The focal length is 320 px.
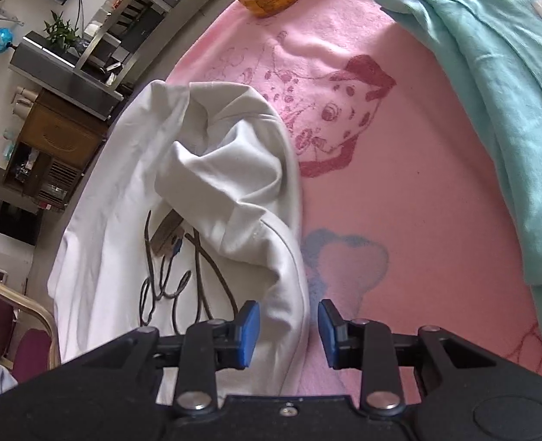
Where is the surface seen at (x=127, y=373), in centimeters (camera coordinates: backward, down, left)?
(-6.3, 3.4, 3.3)

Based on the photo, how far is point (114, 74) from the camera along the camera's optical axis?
184.1 cm

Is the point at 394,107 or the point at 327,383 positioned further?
the point at 394,107

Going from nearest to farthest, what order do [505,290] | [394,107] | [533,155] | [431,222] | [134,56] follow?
[533,155] → [505,290] → [431,222] → [394,107] → [134,56]

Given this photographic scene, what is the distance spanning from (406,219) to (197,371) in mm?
122

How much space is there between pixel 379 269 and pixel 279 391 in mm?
80

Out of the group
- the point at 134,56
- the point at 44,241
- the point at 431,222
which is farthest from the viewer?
the point at 44,241

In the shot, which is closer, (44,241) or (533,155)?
(533,155)

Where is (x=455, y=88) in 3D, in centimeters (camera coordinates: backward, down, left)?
(-11.8, -5.9, -8.0)

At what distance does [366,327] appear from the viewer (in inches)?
3.50

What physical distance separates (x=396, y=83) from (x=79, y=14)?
2.30 m

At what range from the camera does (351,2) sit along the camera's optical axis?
0.797 ft

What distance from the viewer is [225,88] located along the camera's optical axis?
0.23 m

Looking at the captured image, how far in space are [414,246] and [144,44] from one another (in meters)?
2.19

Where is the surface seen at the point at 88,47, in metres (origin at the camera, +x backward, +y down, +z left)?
(-1.610, -1.097, 1.170)

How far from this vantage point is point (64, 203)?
215.5 cm

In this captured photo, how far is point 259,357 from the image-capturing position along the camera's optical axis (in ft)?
0.50

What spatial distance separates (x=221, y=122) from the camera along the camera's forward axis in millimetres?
244

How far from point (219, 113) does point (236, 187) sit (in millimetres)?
82

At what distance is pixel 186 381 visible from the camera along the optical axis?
0.06m

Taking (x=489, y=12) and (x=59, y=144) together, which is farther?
(x=59, y=144)

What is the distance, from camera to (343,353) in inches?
3.52

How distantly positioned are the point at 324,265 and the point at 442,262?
62 mm
